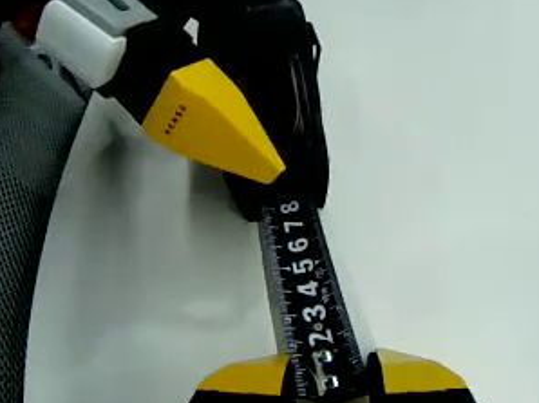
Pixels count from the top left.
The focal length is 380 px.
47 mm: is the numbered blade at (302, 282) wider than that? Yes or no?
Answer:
no
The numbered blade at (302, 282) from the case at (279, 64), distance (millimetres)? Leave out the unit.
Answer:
80
